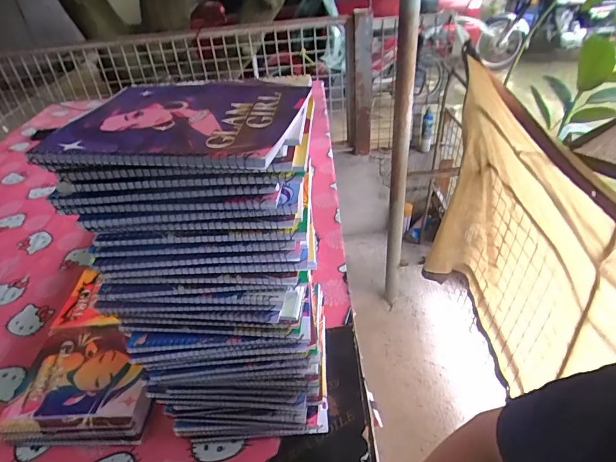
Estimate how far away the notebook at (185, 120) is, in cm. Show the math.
Opposite edges: (40, 142), (300, 142)
Real size ~ 22.4 cm
Size in the image = 300 - 40 = 260 px
Focal length ~ 400 px
Distance = focal length * real size / size in the image = 400 * 22.4 / 260 = 34.5 cm
